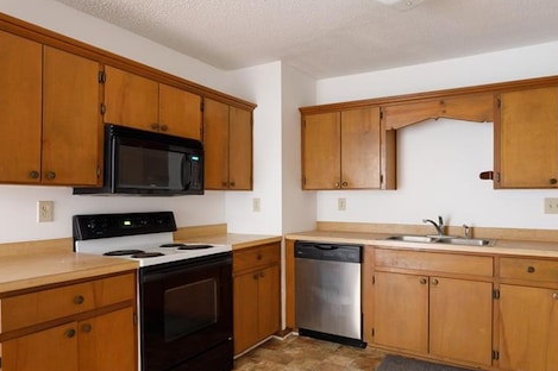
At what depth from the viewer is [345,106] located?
3.49 meters

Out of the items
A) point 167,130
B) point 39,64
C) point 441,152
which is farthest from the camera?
point 441,152

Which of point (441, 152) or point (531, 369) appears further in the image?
point (441, 152)

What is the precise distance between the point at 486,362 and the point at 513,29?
7.79ft

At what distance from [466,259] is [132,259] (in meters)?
2.18

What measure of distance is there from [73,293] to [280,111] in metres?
2.24

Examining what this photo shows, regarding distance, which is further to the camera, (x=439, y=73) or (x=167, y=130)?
(x=439, y=73)

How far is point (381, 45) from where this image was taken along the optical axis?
3.11 meters

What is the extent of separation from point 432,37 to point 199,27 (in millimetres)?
1724

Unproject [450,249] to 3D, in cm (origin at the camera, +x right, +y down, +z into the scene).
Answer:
(123, 46, 269)

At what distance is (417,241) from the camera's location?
2905 mm

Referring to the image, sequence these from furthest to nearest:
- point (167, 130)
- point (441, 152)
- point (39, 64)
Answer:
point (441, 152)
point (167, 130)
point (39, 64)

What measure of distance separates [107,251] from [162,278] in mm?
554

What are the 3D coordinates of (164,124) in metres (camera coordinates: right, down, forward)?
(-0.78, -0.42, 2.75)

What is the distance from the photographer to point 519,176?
271cm

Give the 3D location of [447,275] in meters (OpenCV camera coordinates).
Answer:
(1.22, 0.65, 2.71)

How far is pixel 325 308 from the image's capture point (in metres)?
3.23

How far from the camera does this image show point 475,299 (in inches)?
103

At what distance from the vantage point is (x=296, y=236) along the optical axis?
337 centimetres

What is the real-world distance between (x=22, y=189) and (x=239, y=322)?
1.67 meters

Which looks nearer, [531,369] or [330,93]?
[531,369]

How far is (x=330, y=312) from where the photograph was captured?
321 centimetres

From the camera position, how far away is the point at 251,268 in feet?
10.1
